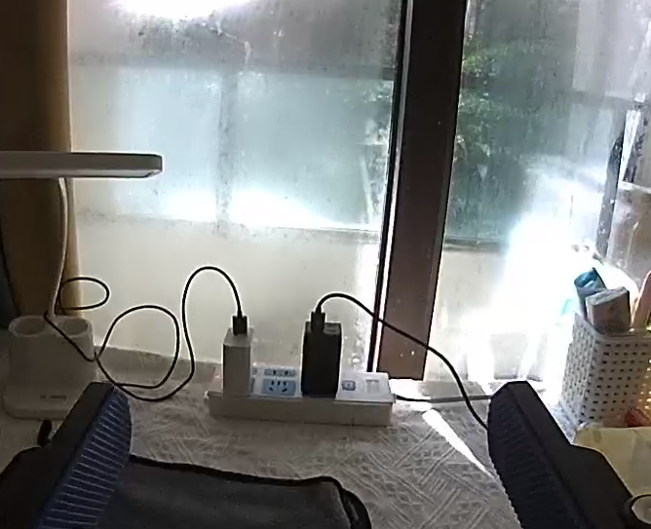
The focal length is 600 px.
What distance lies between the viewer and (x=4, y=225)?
61.8 centimetres

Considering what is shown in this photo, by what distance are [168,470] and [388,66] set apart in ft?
1.752

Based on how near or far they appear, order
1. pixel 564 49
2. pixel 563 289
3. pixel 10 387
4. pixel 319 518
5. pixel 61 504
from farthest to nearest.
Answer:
pixel 563 289
pixel 564 49
pixel 10 387
pixel 319 518
pixel 61 504

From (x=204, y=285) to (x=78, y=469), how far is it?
733mm

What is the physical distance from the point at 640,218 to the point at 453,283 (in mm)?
289

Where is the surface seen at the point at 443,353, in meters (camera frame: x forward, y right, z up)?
(0.810, 0.163, -0.123)

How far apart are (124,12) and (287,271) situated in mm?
408

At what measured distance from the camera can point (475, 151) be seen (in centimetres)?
72.7

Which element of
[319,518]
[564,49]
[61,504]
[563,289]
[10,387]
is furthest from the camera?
[563,289]

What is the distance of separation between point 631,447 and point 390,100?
49.8cm

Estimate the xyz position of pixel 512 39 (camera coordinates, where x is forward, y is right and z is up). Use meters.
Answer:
(0.684, 0.234, 0.277)

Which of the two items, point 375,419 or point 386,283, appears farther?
point 386,283

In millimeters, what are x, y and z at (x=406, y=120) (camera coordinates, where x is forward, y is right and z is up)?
(691, 97, 170)

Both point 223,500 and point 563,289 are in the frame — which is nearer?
point 223,500

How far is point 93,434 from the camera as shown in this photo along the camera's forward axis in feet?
0.305

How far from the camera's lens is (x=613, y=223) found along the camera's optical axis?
0.762m

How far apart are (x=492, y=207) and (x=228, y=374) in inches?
15.65

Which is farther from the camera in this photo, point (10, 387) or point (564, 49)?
point (564, 49)

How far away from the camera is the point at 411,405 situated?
63.9 centimetres

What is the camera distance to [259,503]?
1.496 feet

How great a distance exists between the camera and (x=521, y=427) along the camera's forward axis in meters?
0.096

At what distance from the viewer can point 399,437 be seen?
0.577 meters

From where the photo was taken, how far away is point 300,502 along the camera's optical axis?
46.0cm
